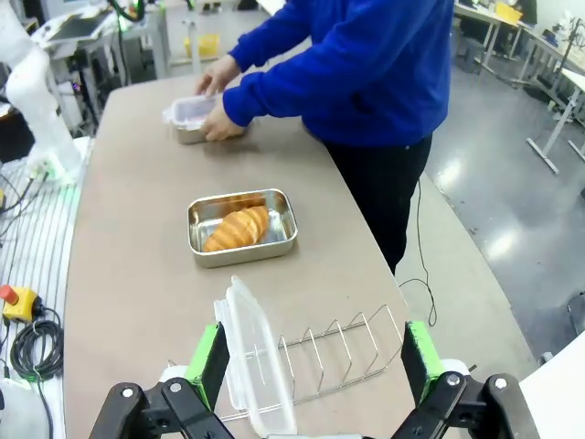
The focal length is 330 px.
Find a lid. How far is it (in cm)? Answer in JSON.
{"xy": [259, 340], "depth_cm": 48.4}
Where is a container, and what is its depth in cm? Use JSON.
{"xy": [206, 212], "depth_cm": 61.0}
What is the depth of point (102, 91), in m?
2.084
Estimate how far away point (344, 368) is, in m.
0.467
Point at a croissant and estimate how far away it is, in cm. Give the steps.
Location: (242, 228)
Endpoints: (211, 234), (267, 222)
Apparent span = sqrt((267 - 211)^2 + (234 - 222)^2) = 57 px
Actual span ≈ 10.5 cm
Distance = focal length * actual span / apparent span = 330 * 10.5 / 57 = 60.8 cm
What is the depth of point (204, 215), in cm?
61.3
